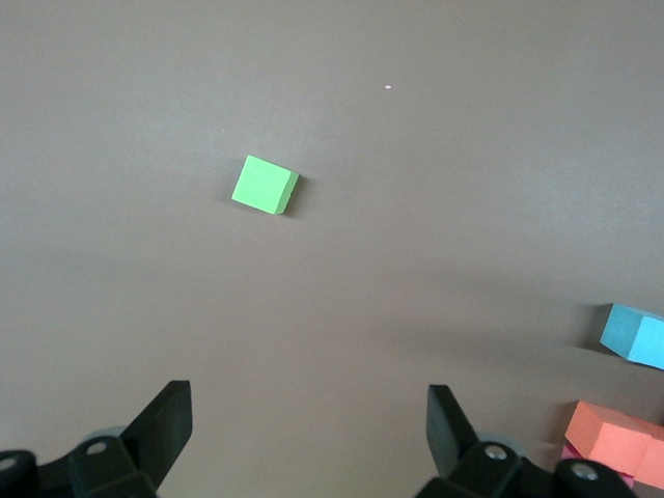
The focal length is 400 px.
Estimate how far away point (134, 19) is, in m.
0.554
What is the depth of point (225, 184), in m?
0.572
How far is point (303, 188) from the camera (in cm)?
56.4
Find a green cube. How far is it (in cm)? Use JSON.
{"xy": [266, 184], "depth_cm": 50.8}
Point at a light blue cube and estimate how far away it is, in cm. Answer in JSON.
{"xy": [633, 334], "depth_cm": 50.1}
